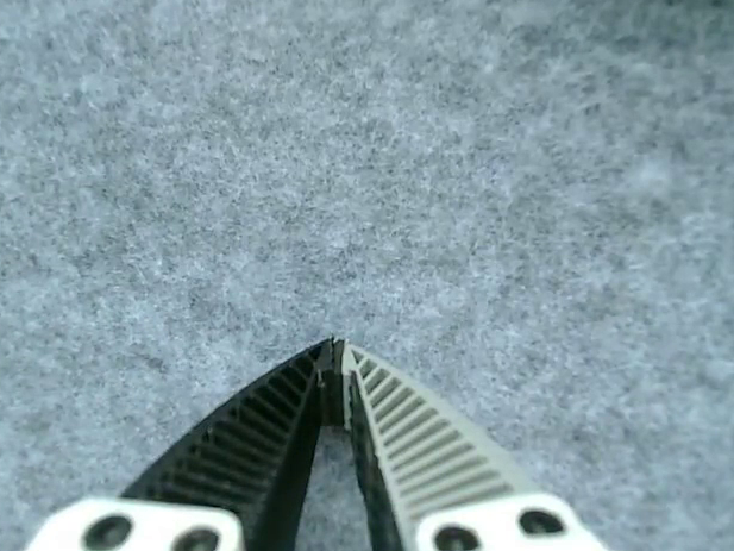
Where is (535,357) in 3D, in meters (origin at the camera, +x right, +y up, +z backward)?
(0.041, -0.020, -0.132)

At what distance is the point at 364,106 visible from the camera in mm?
131

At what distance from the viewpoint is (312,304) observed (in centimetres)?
13.6

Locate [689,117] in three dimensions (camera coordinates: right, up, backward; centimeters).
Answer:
(7.3, 3.6, -12.5)

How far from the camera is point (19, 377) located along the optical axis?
14.6 cm

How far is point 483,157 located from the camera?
129 mm

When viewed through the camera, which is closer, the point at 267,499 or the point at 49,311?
the point at 267,499

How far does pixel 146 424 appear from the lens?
0.468 feet

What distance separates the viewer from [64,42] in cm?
13.6

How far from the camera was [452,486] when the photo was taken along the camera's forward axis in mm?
83

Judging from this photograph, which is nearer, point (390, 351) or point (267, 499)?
point (267, 499)

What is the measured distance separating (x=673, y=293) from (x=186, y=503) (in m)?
0.113

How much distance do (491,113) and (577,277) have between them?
0.044 m

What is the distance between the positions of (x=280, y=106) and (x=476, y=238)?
0.190 feet

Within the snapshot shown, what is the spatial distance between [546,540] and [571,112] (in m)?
0.095

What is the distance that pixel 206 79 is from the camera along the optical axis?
5.24 inches

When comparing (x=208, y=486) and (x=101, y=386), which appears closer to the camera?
(x=208, y=486)

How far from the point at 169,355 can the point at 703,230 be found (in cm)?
13.3

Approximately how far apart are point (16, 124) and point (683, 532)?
0.197 m

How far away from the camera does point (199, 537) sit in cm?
7.1

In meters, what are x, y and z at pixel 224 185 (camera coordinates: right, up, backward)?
(-0.036, 0.023, -0.135)
